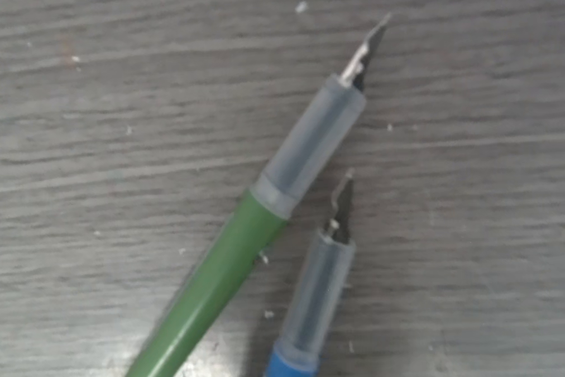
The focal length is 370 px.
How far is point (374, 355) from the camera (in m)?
0.100
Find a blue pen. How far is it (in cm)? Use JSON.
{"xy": [298, 345], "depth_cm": 9.5}
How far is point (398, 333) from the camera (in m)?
0.098
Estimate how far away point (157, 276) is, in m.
0.100
